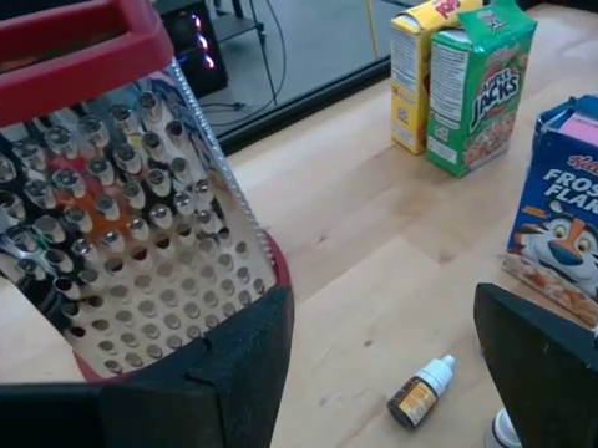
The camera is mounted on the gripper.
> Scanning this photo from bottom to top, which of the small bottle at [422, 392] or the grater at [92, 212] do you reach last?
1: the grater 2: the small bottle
1
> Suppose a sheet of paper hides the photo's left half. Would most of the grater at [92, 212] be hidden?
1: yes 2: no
1
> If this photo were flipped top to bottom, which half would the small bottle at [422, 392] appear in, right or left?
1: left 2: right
2
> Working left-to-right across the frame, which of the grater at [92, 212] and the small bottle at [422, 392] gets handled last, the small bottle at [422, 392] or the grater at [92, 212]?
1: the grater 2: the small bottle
2
